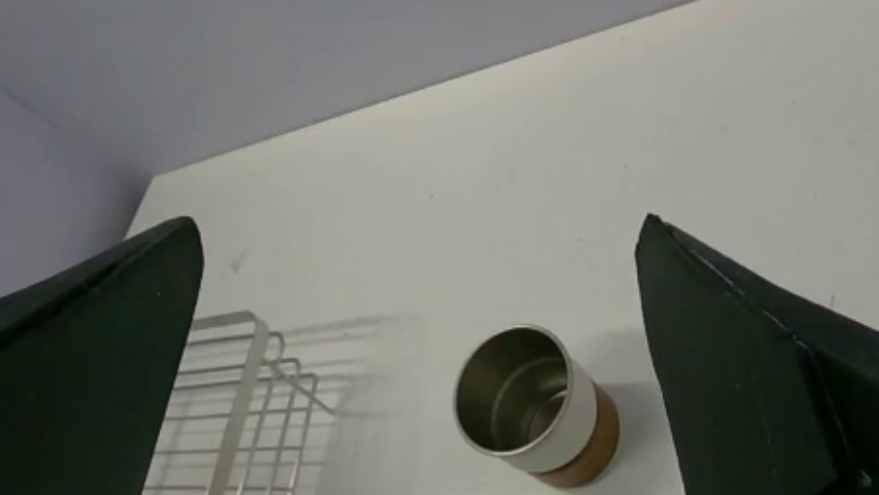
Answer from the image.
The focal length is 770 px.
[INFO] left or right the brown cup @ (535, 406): right
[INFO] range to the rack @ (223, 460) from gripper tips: 0.417 m
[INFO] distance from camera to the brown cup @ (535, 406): 0.501 m
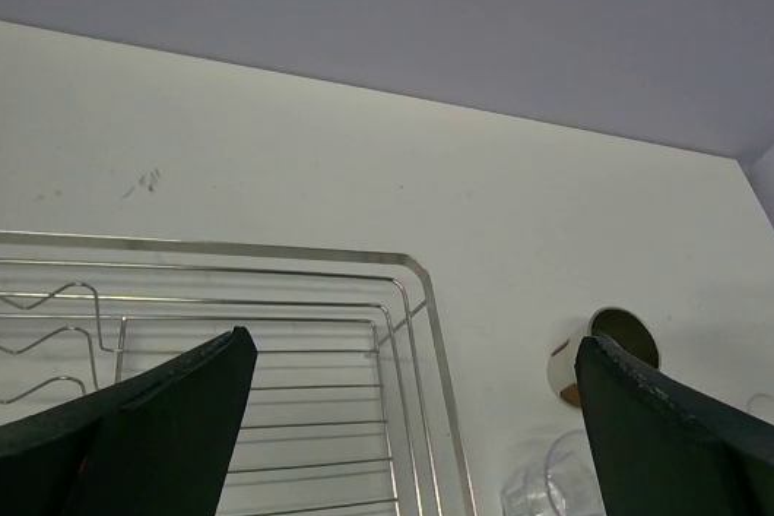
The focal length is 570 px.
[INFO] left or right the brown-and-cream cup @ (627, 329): right
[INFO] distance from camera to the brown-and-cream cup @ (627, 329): 0.535 m
